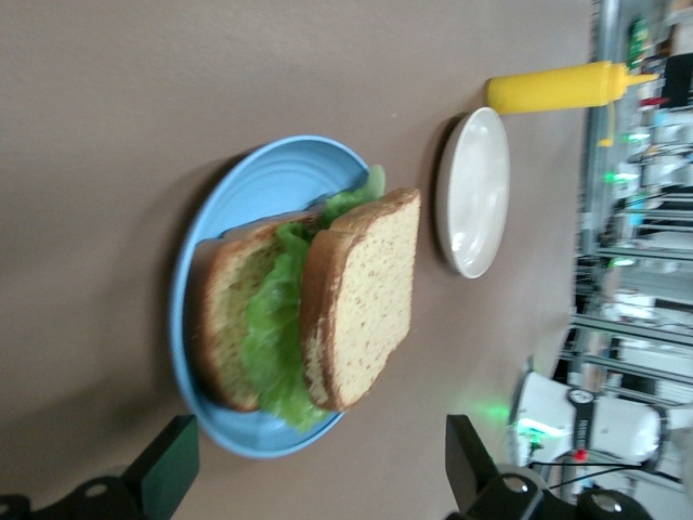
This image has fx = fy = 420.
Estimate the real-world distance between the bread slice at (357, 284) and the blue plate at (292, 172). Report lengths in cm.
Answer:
My estimate is 9.6 cm.
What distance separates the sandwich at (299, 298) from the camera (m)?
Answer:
Depth: 0.214 m.
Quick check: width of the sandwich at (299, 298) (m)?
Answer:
Looks like 0.153 m.
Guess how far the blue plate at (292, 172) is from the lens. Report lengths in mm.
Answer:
I'd estimate 272 mm.
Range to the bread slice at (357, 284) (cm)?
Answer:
Somewhere near 22.2 cm.
